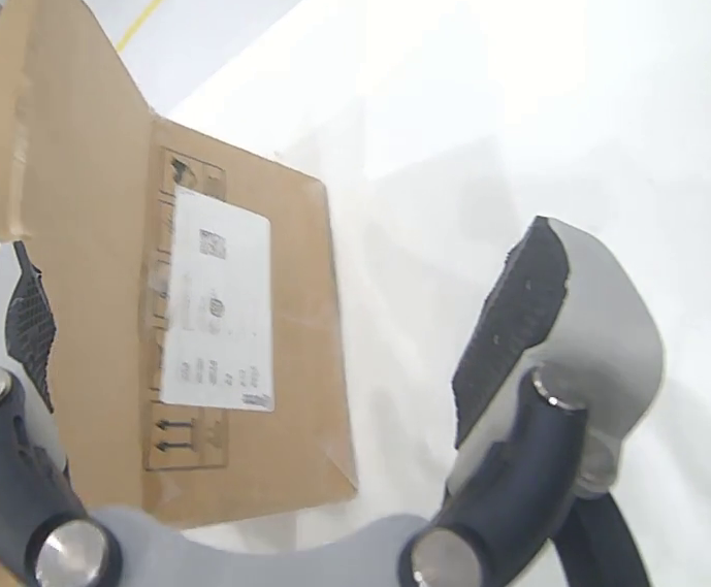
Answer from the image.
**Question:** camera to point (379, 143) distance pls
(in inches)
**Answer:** 14.6 in.

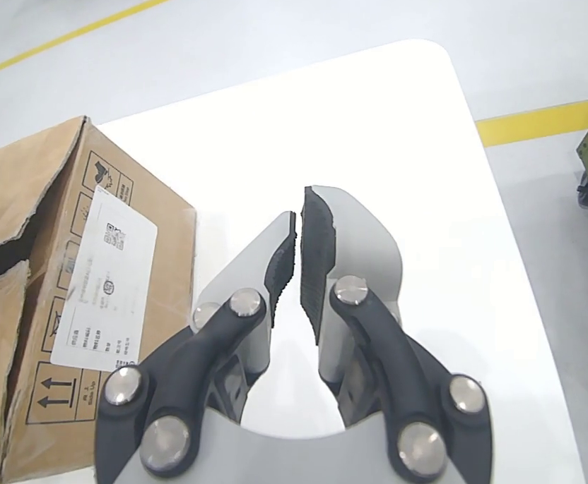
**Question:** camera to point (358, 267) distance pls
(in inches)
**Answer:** 3.8 in.

